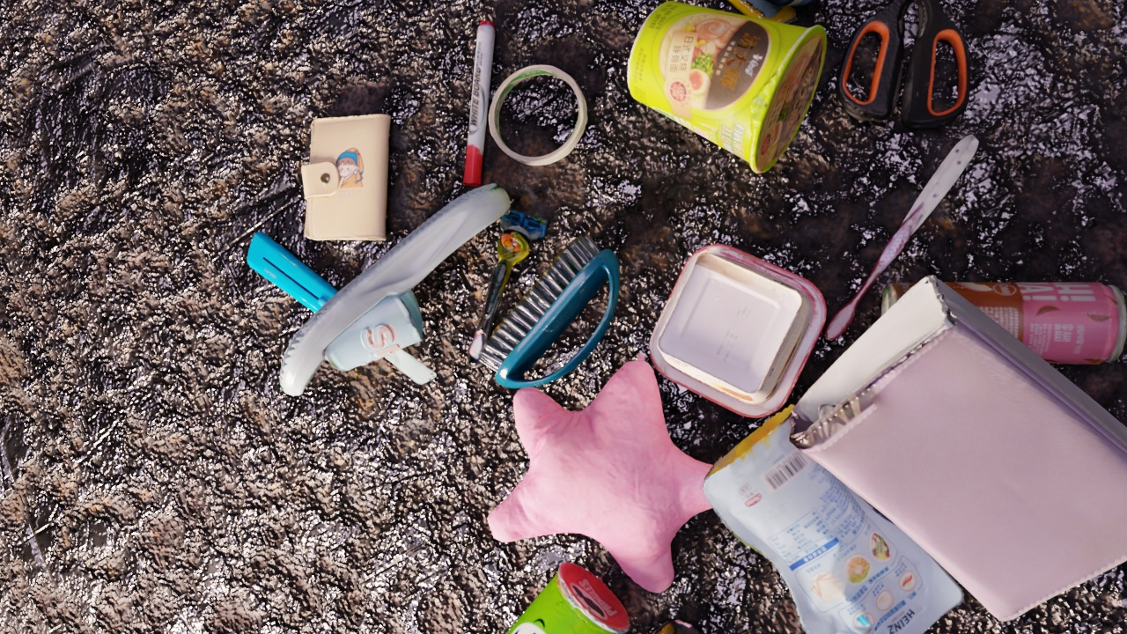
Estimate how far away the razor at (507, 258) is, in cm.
69.7
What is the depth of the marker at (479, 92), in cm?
71.4
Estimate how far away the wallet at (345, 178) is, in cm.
74.2
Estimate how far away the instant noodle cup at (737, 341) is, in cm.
59.2
